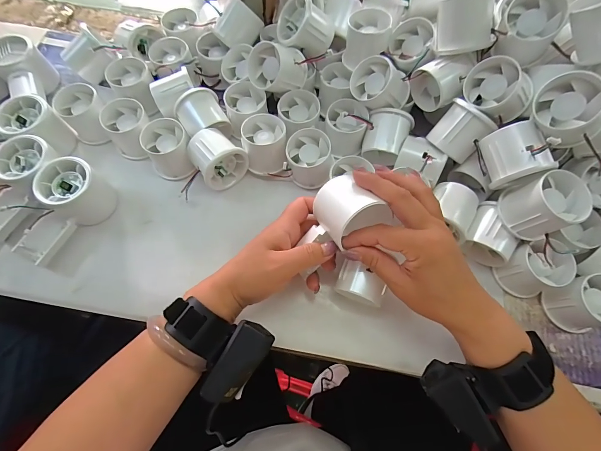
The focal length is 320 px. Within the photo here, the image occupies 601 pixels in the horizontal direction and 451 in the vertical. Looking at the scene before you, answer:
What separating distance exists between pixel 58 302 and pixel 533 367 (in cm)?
44.4

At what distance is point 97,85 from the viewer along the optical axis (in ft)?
1.43

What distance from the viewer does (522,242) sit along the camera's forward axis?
326mm

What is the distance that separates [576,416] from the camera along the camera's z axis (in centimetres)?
23.9

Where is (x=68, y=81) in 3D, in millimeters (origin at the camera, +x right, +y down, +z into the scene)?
(-334, -208, 455)

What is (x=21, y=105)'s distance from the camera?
0.37m

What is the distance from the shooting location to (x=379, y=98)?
36.9 cm

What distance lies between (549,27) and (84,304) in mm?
540

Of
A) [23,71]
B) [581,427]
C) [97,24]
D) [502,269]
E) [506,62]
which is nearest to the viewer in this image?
[581,427]

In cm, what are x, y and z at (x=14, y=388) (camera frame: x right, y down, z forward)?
(-46.7, 26.5, 51.6)

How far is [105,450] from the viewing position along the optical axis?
0.24 metres

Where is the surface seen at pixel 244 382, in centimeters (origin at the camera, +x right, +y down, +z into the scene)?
(-4.9, 13.7, 27.6)

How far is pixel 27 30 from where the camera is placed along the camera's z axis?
474 mm

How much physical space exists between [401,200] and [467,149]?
13.8 cm

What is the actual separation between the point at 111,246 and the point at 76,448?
0.20 m

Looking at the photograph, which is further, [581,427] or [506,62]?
[506,62]

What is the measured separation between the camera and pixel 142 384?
0.831ft

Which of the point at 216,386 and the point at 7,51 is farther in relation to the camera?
the point at 7,51

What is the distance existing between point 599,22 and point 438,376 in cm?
33.8

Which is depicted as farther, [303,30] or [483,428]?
[303,30]

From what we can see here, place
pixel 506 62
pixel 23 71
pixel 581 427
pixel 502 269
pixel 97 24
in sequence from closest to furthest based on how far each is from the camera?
1. pixel 581 427
2. pixel 506 62
3. pixel 502 269
4. pixel 23 71
5. pixel 97 24

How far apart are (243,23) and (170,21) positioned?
0.380 ft

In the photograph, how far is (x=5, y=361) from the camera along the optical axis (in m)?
0.50
